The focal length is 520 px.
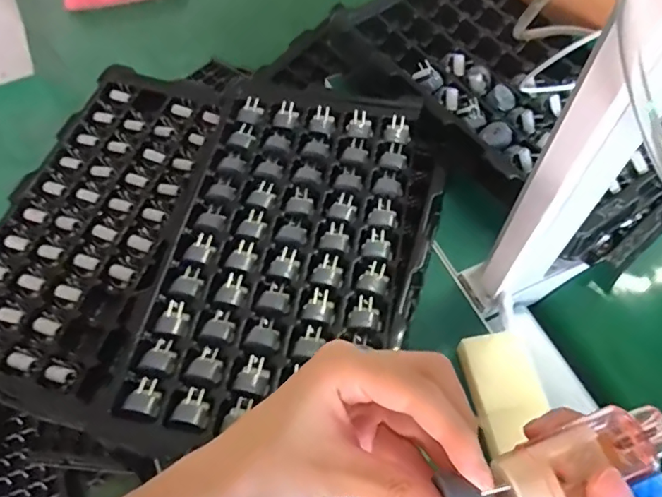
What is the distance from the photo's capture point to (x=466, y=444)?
7.65 inches

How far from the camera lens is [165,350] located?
404 mm

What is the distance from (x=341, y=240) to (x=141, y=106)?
0.283m

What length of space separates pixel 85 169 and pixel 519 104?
0.436 meters

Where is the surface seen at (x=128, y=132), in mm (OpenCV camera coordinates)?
(-218, -125, 560)

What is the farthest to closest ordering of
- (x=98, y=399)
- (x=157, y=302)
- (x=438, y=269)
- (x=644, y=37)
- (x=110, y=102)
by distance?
1. (x=110, y=102)
2. (x=438, y=269)
3. (x=157, y=302)
4. (x=98, y=399)
5. (x=644, y=37)

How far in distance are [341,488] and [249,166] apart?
0.334m

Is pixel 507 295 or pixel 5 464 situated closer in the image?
pixel 507 295

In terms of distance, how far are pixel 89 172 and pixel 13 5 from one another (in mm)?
1685

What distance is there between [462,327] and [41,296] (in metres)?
0.369

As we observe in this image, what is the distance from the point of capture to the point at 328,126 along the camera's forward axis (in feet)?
1.698

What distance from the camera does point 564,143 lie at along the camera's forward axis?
305 millimetres

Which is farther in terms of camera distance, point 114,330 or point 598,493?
point 114,330

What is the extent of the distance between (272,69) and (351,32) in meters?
0.229

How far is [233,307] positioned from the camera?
1.378 ft

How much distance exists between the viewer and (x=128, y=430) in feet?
1.195

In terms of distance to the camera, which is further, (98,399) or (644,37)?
(98,399)

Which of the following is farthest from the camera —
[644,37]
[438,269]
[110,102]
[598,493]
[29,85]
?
[29,85]

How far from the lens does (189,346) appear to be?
1.307 ft

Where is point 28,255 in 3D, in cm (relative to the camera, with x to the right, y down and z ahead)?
(-27.8, 0.7, 47.9)

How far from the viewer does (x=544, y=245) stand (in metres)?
0.401

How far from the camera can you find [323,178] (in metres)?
0.481

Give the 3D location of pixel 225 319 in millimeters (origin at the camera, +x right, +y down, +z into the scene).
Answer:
(-84, 56, 416)
